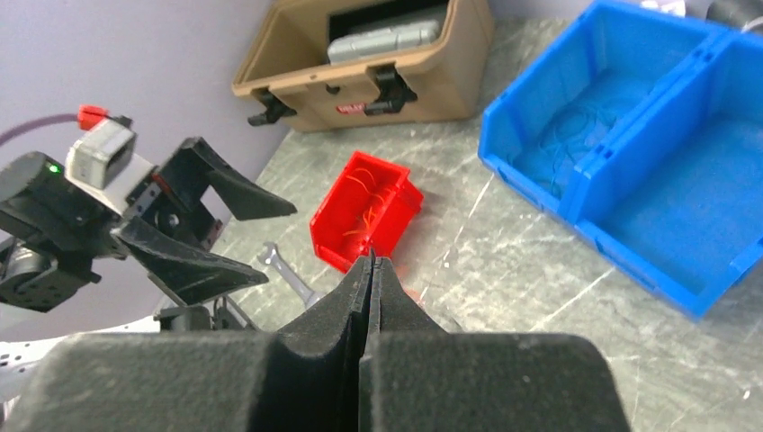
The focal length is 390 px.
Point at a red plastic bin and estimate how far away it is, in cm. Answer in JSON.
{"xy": [358, 220], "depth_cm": 66.8}
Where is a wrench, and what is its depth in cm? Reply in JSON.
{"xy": [268, 258], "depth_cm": 73.9}
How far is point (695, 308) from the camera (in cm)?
34.9
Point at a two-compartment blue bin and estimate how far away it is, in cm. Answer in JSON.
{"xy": [621, 139], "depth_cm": 39.2}
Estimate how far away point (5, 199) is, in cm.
31.1
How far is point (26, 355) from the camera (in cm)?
49.0
